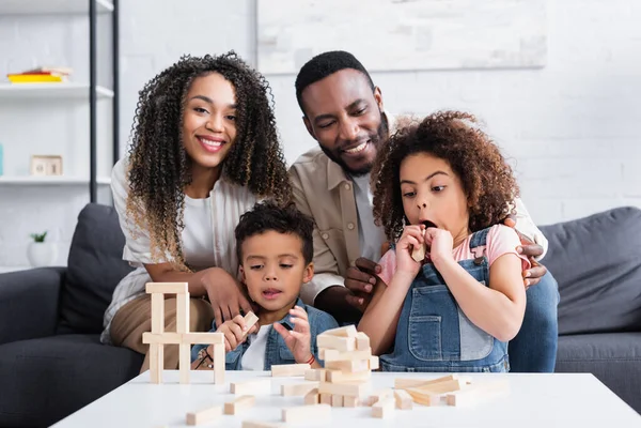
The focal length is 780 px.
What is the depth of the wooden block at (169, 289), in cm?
124.1
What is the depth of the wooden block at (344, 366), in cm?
108.0
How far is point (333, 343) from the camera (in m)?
1.070
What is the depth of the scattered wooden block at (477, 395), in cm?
108.5
